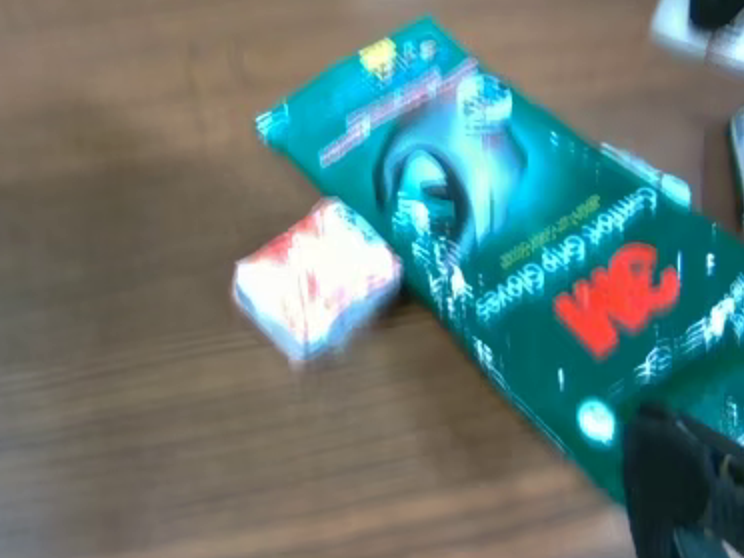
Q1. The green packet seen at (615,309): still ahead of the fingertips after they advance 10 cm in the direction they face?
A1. Yes

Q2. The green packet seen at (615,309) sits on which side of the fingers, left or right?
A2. Right

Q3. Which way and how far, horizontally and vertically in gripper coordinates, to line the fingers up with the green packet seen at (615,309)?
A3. 14.6 cm right / 9.5 cm down

